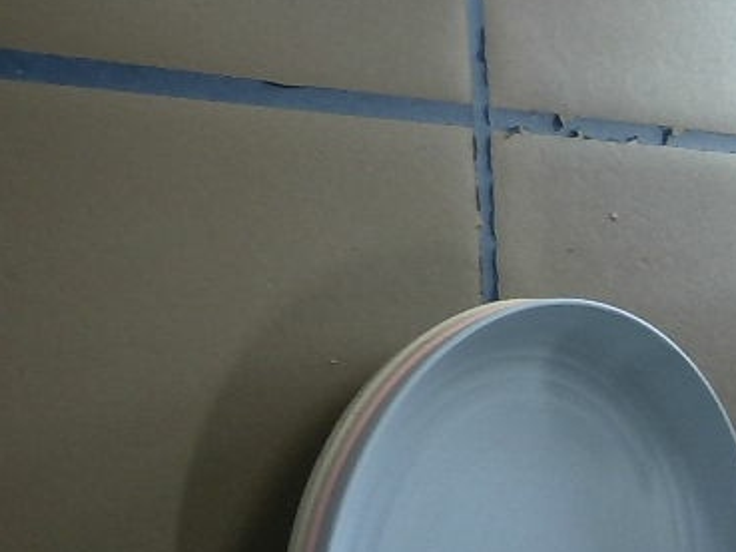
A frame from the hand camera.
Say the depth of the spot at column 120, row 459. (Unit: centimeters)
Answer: ~30.6 cm
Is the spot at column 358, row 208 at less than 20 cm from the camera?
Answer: no
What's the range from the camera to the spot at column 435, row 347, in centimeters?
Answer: ~32.7 cm
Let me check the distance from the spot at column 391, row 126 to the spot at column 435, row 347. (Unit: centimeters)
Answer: ~10.0 cm
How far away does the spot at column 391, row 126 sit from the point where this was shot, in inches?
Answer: ~14.8 in
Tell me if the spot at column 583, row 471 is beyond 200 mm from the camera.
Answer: yes
